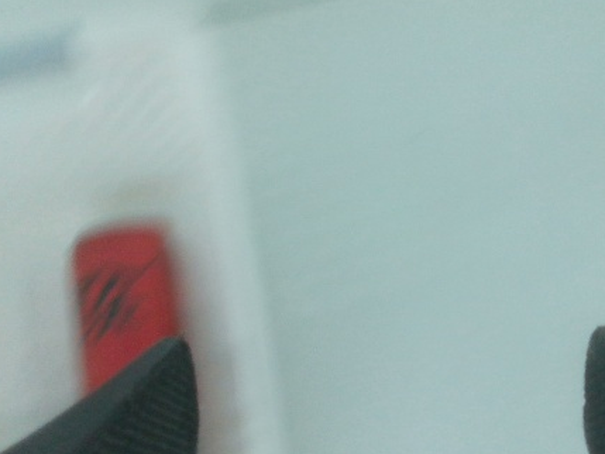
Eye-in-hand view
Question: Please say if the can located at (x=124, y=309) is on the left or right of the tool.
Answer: left

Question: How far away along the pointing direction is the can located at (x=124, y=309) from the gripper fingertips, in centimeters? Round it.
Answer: 18

